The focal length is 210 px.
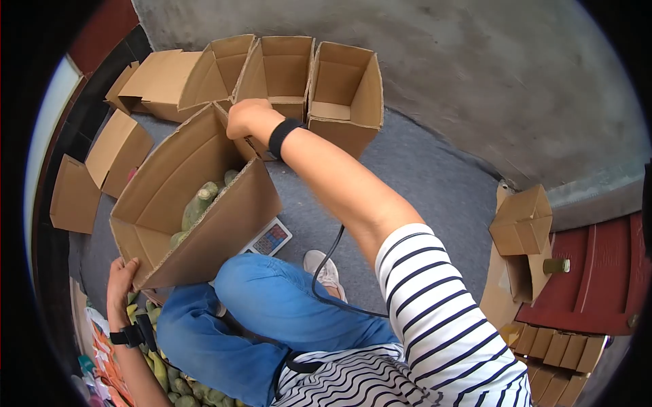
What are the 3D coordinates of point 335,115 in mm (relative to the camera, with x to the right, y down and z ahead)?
(-24, -411, 828)

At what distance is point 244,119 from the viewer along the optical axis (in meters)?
0.24

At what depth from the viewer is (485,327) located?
0.12 meters

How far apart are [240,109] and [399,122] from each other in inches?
31.02

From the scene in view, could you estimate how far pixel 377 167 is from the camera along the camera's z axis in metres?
0.82

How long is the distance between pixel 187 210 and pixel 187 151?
0.17 m

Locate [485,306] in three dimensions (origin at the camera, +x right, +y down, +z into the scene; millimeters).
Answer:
(739, 490, 802)

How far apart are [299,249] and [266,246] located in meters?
0.12

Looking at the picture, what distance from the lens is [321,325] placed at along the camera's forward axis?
34.5 centimetres

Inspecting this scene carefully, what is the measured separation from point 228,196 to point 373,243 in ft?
0.76

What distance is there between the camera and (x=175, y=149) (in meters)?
0.33

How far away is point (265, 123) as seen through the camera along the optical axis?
23.6 centimetres

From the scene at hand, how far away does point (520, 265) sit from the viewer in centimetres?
76.5

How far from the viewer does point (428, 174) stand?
2.805ft

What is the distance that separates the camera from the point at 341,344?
0.35 meters

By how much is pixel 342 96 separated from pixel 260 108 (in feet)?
2.10

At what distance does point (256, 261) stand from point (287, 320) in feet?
0.37

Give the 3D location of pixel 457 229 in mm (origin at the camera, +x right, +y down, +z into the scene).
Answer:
(519, 81, 829)
